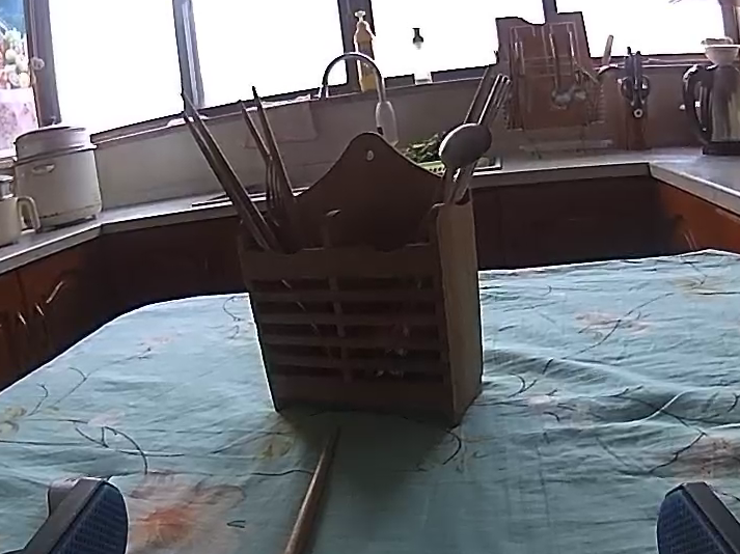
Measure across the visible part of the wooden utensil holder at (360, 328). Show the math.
Physical size ≈ 14.8 cm
Edges: (261, 351), (478, 307)
Apparent size = √((478 - 261)² + (351 - 307)²) = 221 px
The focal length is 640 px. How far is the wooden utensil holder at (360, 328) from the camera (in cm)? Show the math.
Distance = focal length · physical size / apparent size = 640 · 14.8 / 221 = 42.9 cm
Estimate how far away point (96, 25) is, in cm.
205.2
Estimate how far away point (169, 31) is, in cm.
203.8
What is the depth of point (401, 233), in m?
0.409
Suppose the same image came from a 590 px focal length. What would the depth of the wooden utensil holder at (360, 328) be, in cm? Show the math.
Distance = focal length · physical size / apparent size = 590 · 14.8 / 221 = 39.5 cm
